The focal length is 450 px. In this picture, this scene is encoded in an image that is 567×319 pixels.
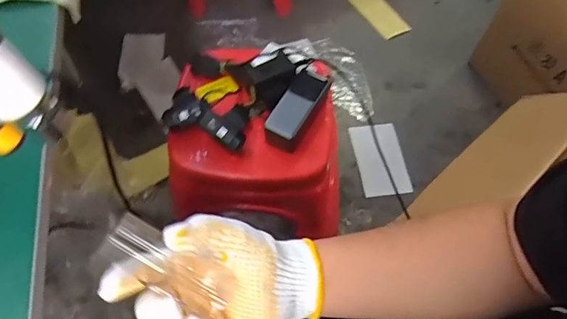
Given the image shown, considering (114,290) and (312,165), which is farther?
(312,165)

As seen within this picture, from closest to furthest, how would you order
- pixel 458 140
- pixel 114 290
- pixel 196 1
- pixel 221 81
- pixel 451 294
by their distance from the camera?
1. pixel 114 290
2. pixel 451 294
3. pixel 221 81
4. pixel 458 140
5. pixel 196 1

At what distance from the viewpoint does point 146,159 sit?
3.648ft

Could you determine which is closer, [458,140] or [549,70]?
[549,70]

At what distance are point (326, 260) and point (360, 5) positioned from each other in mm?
1223

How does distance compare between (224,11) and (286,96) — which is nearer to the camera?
(286,96)

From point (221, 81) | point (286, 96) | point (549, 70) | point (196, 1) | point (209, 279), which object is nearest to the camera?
point (209, 279)

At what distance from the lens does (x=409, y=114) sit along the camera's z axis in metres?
1.35

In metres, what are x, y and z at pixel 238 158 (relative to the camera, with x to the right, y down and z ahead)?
(-0.070, -0.002, 0.692)

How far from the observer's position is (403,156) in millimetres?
1210

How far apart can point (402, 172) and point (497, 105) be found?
385mm

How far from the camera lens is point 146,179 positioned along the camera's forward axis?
1131 mm

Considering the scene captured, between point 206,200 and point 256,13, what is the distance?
2.634 ft

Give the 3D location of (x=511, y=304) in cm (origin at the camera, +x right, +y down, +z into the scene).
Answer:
(20.1, 12.8, 39.5)

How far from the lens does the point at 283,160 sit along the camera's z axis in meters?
0.70

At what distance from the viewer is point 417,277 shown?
0.40 meters

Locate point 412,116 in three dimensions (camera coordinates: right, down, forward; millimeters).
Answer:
(387, -131, 1351)

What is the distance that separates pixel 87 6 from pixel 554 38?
139.9cm

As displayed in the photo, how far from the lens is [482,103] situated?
130.5 centimetres

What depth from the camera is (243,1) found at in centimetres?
132.0

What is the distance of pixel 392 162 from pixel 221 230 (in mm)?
891

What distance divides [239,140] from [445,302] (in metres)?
0.38

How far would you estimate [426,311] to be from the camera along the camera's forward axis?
408 millimetres
